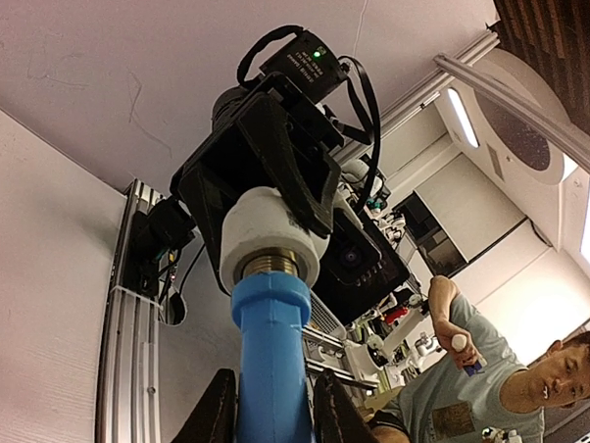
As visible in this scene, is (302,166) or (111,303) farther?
(111,303)

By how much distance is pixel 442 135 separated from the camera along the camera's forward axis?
5.34m

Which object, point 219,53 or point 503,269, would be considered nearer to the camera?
point 219,53

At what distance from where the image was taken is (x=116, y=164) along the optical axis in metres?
0.66

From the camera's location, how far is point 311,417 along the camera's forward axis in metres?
0.07

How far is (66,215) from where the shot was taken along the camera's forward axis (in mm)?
504

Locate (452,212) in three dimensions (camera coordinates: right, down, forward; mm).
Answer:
(2535, -136, 4981)

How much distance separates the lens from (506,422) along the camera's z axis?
696 millimetres

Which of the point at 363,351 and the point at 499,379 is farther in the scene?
the point at 363,351

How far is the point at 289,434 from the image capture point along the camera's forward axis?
6.6 cm

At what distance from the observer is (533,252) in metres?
3.89

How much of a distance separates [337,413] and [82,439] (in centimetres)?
43.3

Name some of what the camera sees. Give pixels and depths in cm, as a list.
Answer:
- person (483, 383): 79.8 cm
- fitting (268, 234): 11.4 cm
- blue stem (270, 364): 8.2 cm

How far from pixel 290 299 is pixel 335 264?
0.14 metres

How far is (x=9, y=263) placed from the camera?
1.172 feet

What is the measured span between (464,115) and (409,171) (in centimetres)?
173.8

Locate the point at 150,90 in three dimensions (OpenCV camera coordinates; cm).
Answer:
(-28.1, -25.5, 57.6)

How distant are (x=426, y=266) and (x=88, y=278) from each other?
202.93 inches
